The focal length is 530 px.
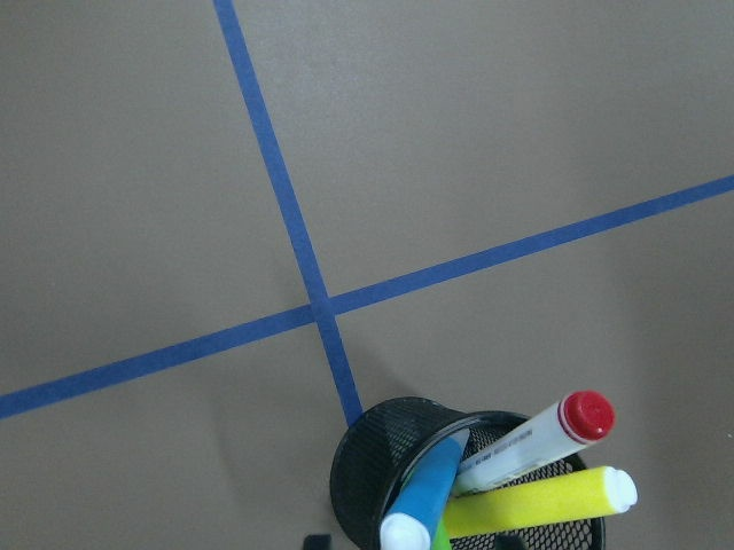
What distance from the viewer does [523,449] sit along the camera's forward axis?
182 mm

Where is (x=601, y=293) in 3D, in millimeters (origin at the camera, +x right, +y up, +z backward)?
(144, -13, -325)

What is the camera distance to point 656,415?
0.324 metres

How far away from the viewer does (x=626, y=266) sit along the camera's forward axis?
33.3cm

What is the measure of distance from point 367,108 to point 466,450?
19.1 centimetres

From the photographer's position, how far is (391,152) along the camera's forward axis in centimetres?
30.2

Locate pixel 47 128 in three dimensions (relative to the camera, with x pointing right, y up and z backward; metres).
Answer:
(-0.157, 0.071, -0.258)

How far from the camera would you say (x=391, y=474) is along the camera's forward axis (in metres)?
0.187

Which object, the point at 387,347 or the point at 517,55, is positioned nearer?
the point at 387,347

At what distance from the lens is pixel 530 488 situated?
0.663 feet

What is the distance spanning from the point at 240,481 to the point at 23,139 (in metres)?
0.197

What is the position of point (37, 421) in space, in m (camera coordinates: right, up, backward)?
(-0.151, -0.068, -0.241)

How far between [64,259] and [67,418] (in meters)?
0.075

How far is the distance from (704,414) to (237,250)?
0.303 m

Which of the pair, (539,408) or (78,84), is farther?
(539,408)

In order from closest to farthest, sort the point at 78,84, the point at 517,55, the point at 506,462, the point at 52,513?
the point at 506,462, the point at 52,513, the point at 78,84, the point at 517,55

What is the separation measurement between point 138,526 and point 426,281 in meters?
0.187

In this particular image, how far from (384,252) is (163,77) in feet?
0.487

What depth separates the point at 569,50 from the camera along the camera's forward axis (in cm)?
34.2

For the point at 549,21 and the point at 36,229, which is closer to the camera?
the point at 36,229

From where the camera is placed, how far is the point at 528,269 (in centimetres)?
31.4

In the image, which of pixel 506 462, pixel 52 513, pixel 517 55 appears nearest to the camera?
pixel 506 462

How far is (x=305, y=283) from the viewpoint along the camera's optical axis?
280mm
